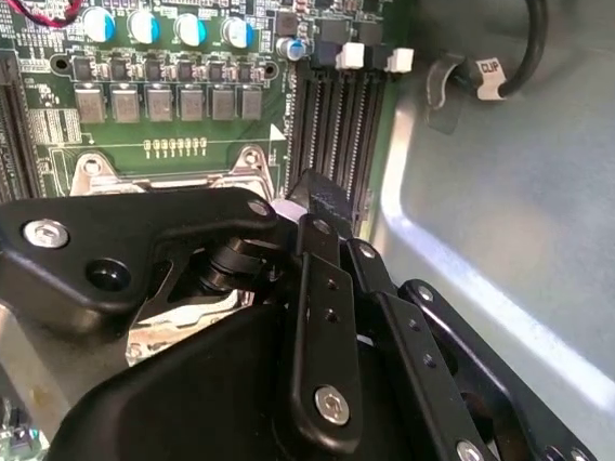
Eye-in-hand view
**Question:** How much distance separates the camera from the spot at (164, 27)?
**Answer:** 0.130 m

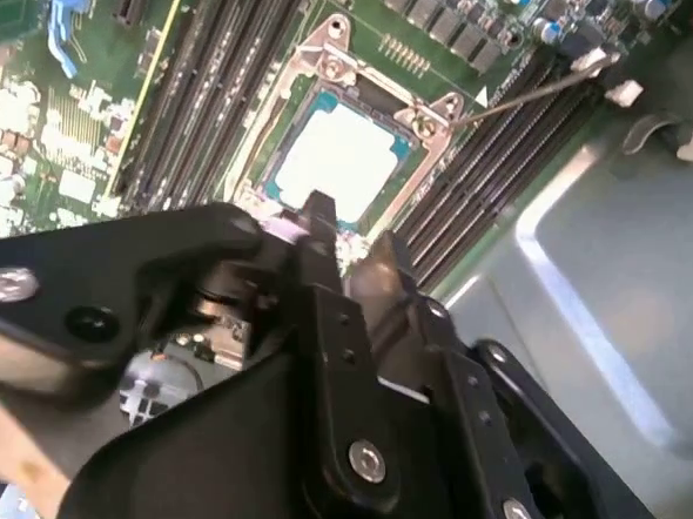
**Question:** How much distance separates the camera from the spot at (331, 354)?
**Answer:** 0.079 m

